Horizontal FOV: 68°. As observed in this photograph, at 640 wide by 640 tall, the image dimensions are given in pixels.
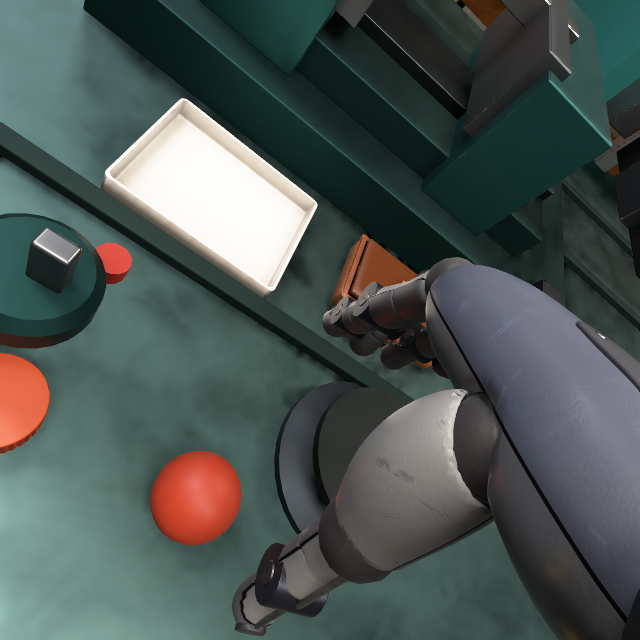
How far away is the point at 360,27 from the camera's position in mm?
515

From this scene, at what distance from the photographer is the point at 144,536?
0.301 m

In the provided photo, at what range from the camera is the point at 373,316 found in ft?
0.577

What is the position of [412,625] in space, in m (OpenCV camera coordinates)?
(0.074, 0.244, 0.380)

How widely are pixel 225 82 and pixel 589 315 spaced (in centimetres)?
65.9

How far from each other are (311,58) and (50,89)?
24.0 cm

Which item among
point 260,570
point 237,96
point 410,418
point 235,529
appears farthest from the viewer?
point 237,96

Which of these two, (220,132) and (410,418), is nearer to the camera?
(410,418)

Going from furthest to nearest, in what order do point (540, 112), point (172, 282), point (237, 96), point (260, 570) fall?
point (237, 96)
point (540, 112)
point (172, 282)
point (260, 570)

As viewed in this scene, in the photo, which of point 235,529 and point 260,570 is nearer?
point 260,570

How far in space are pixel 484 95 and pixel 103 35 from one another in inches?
14.74

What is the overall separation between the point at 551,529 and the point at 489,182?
0.482 meters

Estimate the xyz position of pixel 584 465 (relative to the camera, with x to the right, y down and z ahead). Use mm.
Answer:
(40, 22, 73)

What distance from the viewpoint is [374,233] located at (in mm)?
543

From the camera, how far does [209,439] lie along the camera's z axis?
0.349 meters

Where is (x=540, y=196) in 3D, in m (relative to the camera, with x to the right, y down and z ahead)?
(0.278, -0.156, 0.601)

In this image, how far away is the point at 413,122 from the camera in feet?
1.634

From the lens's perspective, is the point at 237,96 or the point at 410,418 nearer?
the point at 410,418

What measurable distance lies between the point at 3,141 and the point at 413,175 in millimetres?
384

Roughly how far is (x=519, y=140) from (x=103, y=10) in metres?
0.406

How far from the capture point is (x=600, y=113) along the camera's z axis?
18.03 inches

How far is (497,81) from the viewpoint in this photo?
47.8 cm

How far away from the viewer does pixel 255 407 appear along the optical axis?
0.379 metres
